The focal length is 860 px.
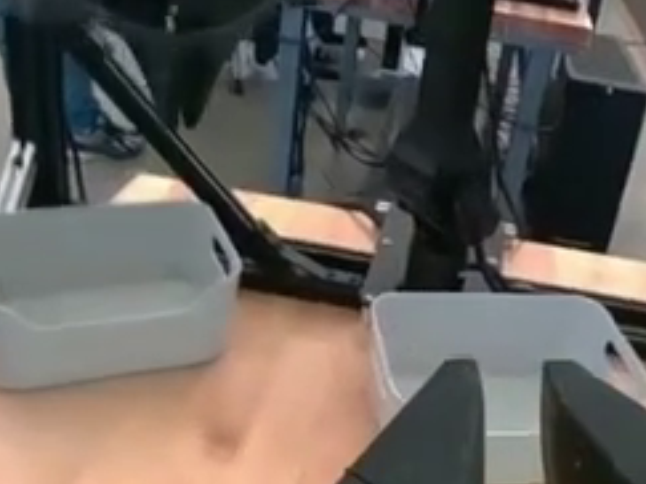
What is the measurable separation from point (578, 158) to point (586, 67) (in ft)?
0.918

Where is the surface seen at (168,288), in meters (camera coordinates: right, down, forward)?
(-0.132, 0.041, 0.775)

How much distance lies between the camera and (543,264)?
88.2cm

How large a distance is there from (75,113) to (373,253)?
30.4 centimetres

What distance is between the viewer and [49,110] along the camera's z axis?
769 millimetres

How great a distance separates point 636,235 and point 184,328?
95.59 inches

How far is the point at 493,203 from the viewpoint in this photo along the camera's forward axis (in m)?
0.747

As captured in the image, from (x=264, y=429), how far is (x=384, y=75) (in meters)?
2.859

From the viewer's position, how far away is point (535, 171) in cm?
243.8

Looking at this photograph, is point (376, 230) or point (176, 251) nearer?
point (176, 251)

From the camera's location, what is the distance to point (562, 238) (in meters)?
2.538

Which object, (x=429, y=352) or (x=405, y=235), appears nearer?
(x=429, y=352)

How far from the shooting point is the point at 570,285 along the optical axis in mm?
840

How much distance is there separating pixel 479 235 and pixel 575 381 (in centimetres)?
66.3

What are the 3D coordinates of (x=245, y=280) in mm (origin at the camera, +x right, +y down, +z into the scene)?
(-68, 36, 805)

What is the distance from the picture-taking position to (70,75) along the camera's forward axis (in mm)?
772

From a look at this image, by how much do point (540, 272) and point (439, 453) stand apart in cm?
82.4

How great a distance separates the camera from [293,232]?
90.6 cm

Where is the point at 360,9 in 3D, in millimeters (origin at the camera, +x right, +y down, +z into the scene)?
(92, -531, 1959)

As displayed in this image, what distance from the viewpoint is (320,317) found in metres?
0.784

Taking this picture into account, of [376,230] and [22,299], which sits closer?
[22,299]
